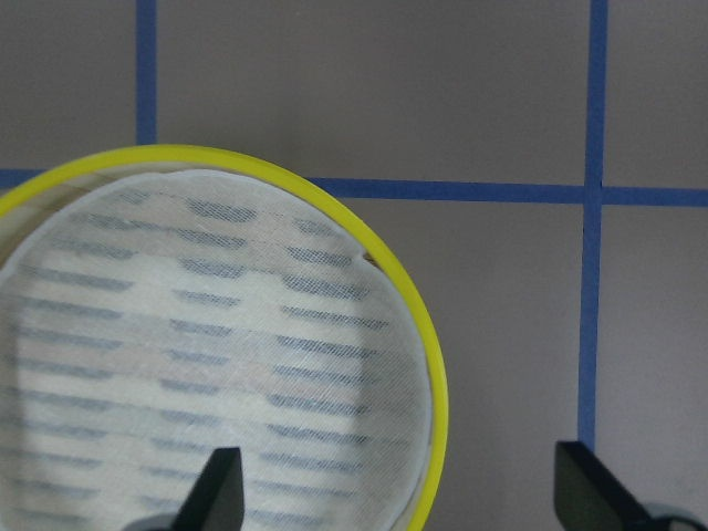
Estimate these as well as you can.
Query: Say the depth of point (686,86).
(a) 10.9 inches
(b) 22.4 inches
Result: (a)
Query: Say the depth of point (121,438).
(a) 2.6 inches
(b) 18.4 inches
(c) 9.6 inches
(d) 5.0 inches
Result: (c)
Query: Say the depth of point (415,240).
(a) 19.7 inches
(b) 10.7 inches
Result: (b)
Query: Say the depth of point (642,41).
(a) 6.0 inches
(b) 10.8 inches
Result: (b)
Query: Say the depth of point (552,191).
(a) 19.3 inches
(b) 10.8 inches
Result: (b)
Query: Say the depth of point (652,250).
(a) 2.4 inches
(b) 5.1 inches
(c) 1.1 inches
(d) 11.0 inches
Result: (d)
